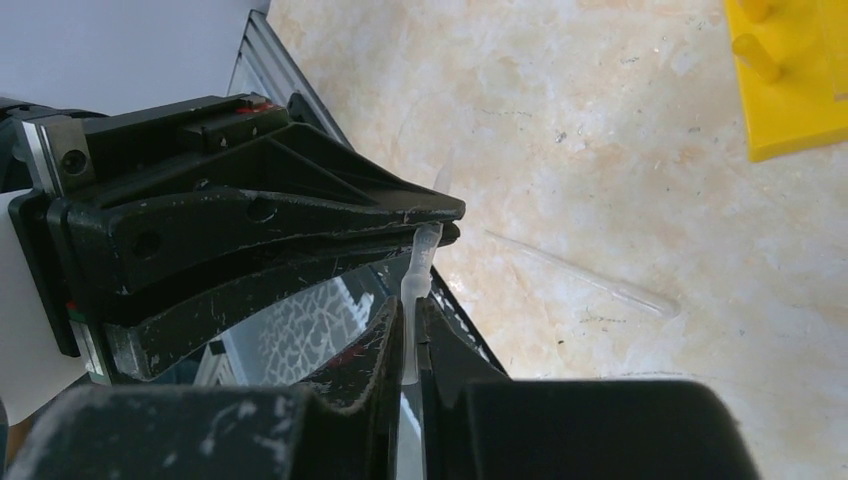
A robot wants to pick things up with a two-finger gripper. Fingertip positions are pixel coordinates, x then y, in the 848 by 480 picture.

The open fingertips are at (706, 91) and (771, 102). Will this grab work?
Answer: No

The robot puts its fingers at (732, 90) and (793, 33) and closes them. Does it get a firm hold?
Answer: Yes

